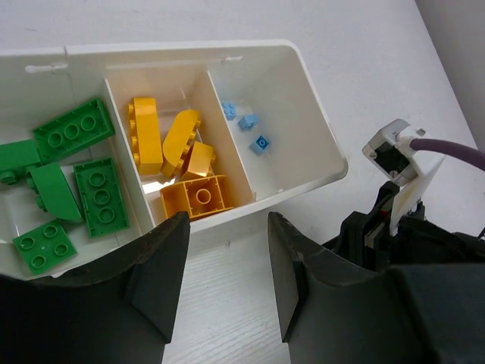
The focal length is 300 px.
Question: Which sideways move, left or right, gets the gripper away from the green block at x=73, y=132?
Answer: right

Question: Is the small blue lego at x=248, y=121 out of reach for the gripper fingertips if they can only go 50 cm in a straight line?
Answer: No.

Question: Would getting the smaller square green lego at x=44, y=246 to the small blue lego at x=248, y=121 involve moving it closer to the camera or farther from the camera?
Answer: farther

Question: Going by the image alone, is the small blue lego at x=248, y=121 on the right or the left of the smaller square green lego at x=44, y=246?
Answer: right

